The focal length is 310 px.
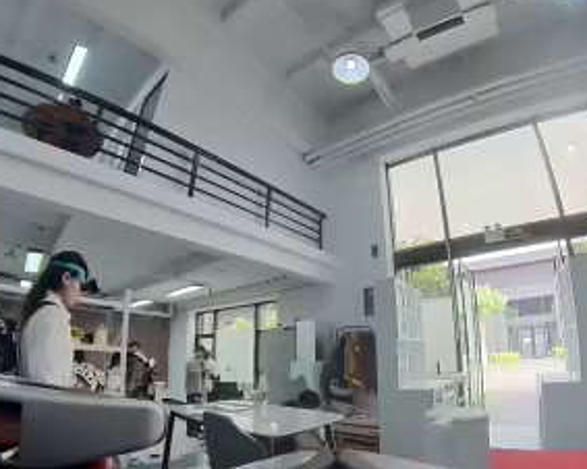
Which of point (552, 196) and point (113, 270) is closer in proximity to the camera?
point (552, 196)

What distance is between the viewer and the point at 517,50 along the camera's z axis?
12.251ft

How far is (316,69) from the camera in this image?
5044 millimetres

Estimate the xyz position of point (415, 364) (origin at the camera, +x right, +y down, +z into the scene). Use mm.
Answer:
(1402, 1481, 3214)

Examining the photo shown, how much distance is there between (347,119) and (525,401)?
542.1cm

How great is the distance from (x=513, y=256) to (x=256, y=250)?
140.49 inches

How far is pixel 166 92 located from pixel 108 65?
165.6cm

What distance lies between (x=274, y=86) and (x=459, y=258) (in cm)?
403.5

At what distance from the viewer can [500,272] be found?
12.580ft

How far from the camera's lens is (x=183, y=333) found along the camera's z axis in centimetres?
688.4

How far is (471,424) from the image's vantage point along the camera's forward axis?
1.729 feet

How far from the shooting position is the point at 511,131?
4109mm

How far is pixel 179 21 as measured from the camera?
3.974 m

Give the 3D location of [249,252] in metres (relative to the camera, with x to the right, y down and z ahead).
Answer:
(-0.557, 0.218, 4.003)

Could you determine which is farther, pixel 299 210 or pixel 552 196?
pixel 299 210

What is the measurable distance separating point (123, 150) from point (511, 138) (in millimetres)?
5405

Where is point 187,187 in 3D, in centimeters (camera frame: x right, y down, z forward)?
(-126.9, -57.4, 377.0)

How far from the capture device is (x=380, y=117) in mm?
5138

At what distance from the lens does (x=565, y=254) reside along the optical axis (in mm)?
3226

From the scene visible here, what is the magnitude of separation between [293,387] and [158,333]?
416.0 cm
